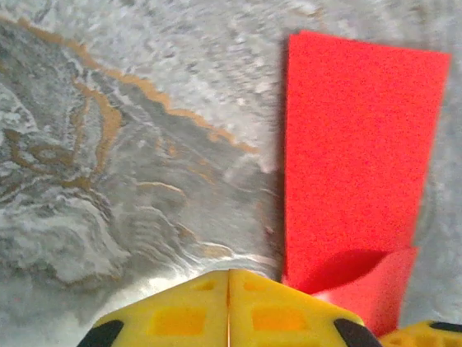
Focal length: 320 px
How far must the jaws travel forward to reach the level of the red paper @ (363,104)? 2 in
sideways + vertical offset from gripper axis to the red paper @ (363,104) right 2 in, then up 2 in
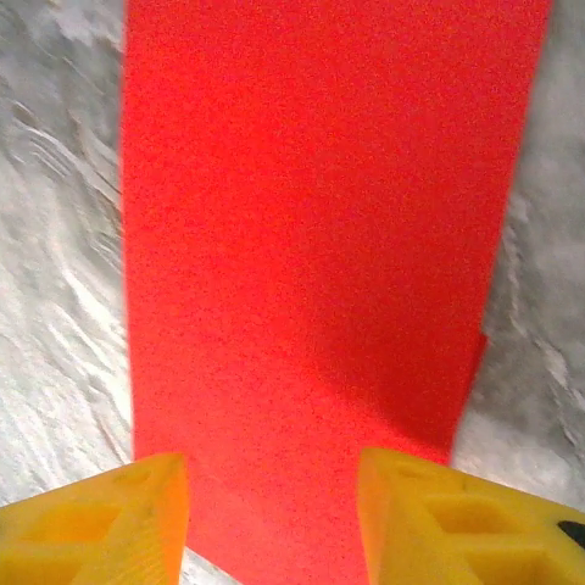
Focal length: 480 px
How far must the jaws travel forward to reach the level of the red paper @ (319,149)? 2 in
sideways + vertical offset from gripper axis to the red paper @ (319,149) right 0 in, then up 2 in
